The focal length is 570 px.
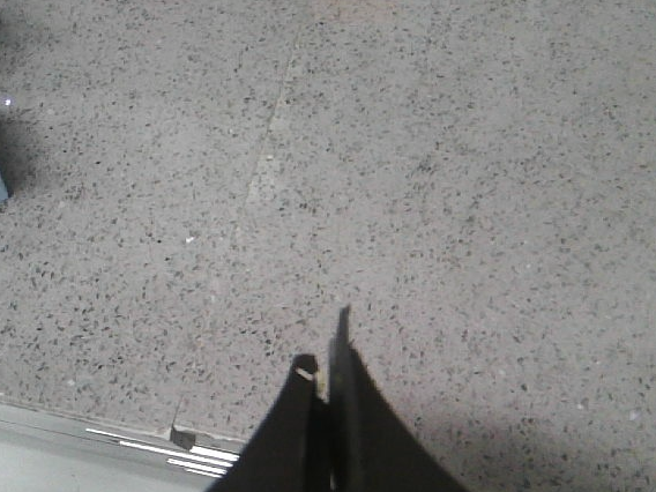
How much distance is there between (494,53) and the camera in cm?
31.7

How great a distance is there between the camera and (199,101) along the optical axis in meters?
0.309

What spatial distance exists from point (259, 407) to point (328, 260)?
7.2 cm

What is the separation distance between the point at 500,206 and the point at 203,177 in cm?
14.6

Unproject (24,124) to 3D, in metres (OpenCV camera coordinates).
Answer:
(-0.163, -0.066, 0.305)

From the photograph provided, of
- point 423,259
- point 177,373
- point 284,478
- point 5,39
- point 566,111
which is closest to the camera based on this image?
point 284,478

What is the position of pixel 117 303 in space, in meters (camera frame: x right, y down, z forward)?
(-0.095, 0.026, 0.256)

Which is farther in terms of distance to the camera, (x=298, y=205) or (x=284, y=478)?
(x=298, y=205)

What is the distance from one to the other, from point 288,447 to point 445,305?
18.1cm

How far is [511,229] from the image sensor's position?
26.7 cm

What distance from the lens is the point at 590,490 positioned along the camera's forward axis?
8.54 inches

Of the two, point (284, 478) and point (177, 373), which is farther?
point (177, 373)

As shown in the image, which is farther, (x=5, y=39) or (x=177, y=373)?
(x=5, y=39)

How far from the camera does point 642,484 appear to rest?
0.217 meters

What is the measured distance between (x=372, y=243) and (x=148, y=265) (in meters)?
0.105

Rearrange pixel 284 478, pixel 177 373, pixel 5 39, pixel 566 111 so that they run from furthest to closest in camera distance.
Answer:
pixel 5 39, pixel 566 111, pixel 177 373, pixel 284 478

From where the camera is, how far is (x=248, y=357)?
243 millimetres

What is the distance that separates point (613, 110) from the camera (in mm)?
297

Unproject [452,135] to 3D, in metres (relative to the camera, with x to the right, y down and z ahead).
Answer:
(0.064, -0.057, 0.293)

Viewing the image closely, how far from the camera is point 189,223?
274 mm

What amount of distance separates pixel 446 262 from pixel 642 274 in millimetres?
85

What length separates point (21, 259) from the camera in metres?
0.268

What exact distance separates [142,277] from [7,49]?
0.586 ft
